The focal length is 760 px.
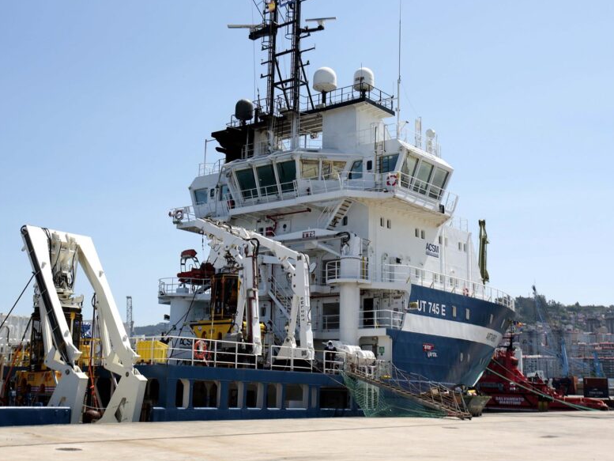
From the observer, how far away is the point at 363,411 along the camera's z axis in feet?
81.9

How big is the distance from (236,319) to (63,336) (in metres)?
7.22

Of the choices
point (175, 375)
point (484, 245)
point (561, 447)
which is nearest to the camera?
point (561, 447)

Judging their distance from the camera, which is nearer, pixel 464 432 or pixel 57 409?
pixel 57 409

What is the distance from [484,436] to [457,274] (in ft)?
55.1

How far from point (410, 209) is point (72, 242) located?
15405 mm

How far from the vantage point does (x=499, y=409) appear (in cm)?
4036

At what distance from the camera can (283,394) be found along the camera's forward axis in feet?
75.5

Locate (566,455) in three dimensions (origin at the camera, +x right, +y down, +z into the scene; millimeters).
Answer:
(4896, 4229, 14541)

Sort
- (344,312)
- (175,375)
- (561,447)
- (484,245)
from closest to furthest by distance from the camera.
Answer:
(561,447), (175,375), (344,312), (484,245)

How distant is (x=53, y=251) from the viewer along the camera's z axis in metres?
18.8

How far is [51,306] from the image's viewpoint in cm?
1789

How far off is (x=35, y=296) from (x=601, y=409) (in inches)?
1308

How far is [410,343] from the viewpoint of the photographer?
28.0m

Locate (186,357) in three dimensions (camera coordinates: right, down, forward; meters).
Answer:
(-4.08, 4.27, 25.63)

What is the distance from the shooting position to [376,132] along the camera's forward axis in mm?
30737

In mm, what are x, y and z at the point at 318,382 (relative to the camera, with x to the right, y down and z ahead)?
(375, 4831, 24304)

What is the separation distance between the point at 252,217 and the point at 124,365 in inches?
562

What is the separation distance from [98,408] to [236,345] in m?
4.96

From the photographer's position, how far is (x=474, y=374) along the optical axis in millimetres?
32289

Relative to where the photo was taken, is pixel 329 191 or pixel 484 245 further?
pixel 484 245

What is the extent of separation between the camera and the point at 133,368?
716 inches

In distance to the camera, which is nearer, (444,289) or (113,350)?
(113,350)
